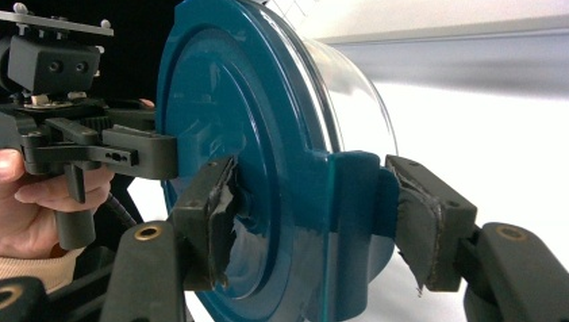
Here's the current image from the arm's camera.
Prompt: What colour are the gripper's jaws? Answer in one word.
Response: Black

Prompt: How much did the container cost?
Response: The photo can't tell us what the container cost.

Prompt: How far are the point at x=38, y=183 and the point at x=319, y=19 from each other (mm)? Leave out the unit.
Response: 313

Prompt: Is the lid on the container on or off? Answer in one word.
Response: On

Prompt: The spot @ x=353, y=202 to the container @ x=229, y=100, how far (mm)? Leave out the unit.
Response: 56

